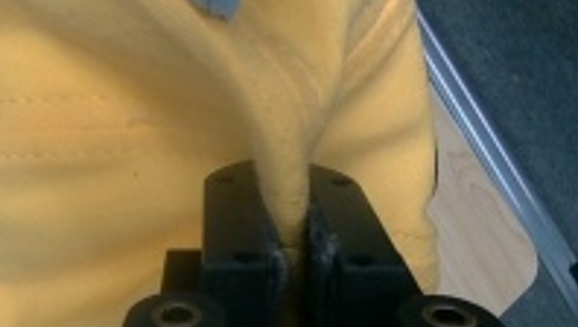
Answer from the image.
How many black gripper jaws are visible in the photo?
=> Two
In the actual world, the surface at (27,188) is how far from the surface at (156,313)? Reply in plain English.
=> The surface at (27,188) and the surface at (156,313) sit about 7.2 cm from each other.
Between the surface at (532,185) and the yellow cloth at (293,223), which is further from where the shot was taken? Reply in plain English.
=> Out of the yellow cloth at (293,223) and the surface at (532,185), the one further from the camera is the surface at (532,185).
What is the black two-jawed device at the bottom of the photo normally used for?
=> Gripping and holding objects
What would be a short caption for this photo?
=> Gripper pinching yellow fabric
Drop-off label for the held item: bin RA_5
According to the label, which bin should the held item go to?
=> RA_5
